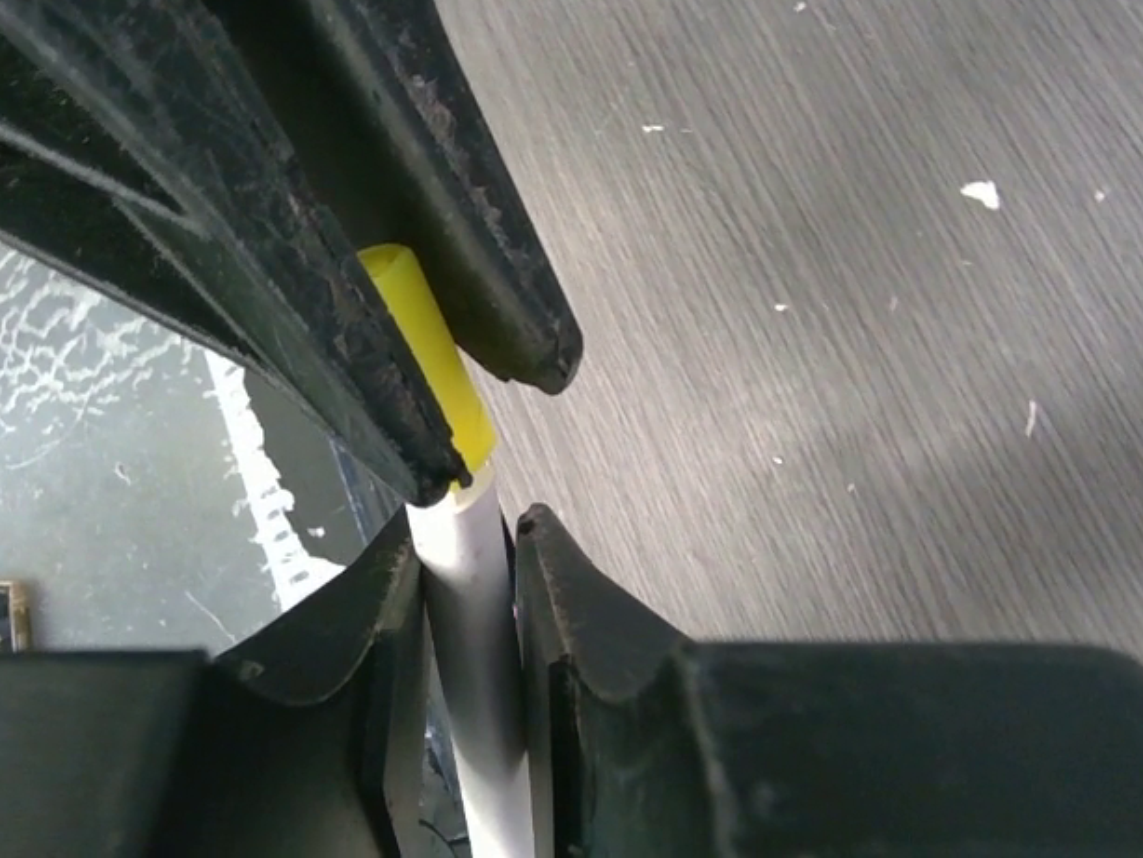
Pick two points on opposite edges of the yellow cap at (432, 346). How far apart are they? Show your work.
Real size ≈ 2.8 cm
Endpoints: (382, 247), (488, 456)
Size in the image = √((488 − 382)² + (456 − 247)²) = 234 px
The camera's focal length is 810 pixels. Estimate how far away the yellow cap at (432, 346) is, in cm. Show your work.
Depth = focal length × real size / size in the image = 810 × 2.8 / 234 = 9.7 cm
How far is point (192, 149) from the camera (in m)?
0.07
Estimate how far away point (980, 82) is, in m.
0.23
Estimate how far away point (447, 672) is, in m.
0.11
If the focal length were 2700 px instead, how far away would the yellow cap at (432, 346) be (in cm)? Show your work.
Depth = focal length × real size / size in the image = 2700 × 2.8 / 234 = 32.3 cm
